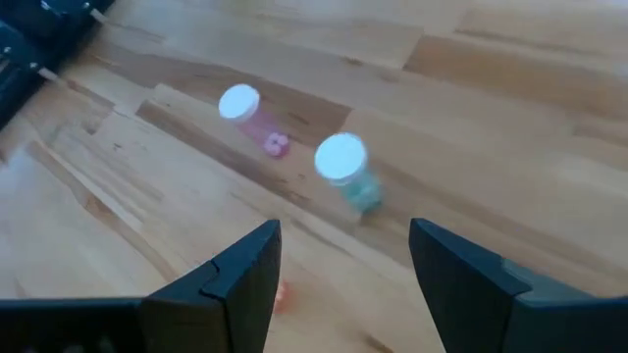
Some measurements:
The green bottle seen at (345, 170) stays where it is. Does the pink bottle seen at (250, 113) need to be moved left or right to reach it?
Right.

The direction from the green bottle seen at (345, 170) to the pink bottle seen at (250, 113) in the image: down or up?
Up.

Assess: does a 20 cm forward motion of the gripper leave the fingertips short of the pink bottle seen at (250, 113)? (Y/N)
N.

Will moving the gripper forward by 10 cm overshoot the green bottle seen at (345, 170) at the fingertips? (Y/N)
Y.

